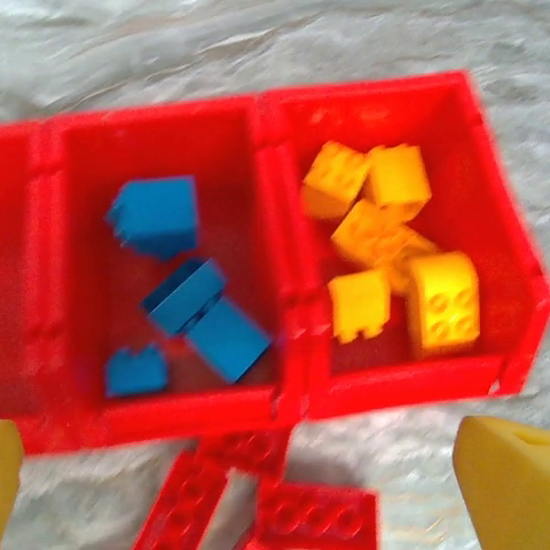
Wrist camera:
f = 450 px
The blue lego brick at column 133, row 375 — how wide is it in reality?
0.021 m
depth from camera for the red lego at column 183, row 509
0.237 m
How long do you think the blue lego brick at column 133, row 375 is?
0.034 m
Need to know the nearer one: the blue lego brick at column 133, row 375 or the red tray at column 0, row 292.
The blue lego brick
